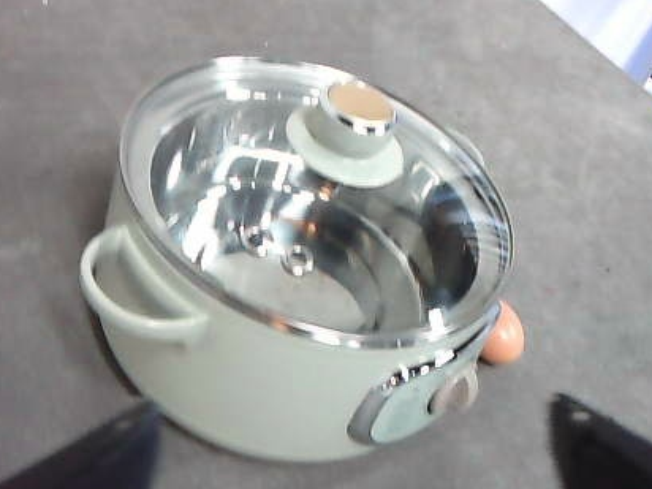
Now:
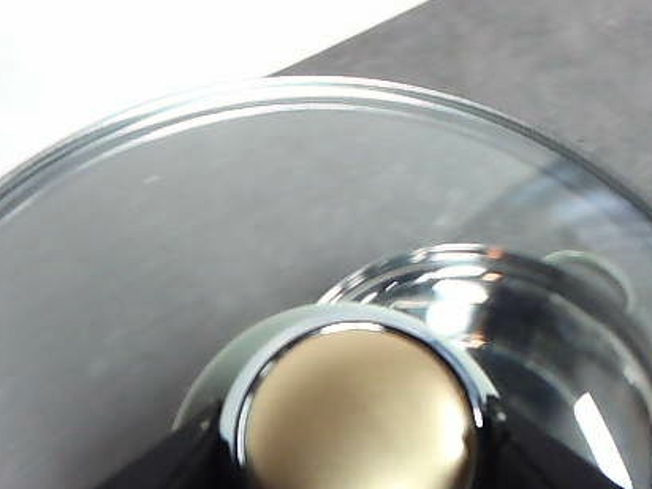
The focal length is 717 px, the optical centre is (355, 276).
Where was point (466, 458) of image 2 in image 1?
moved
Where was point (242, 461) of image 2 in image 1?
moved
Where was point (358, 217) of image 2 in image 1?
hidden
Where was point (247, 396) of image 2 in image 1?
moved
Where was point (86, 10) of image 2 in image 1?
out of view
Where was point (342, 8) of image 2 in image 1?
out of view
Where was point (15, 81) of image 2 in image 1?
out of view
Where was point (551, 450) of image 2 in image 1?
on the gripper
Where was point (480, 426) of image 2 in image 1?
on the gripper
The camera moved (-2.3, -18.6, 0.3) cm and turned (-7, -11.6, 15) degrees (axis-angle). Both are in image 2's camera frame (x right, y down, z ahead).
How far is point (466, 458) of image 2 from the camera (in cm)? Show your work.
Match in image 1: it moved, so can't triangulate
Depth by eye ≈ 11.1 cm
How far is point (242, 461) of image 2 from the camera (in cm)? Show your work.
Match in image 1: it moved, so can't triangulate
Depth by eye ≈ 11.0 cm
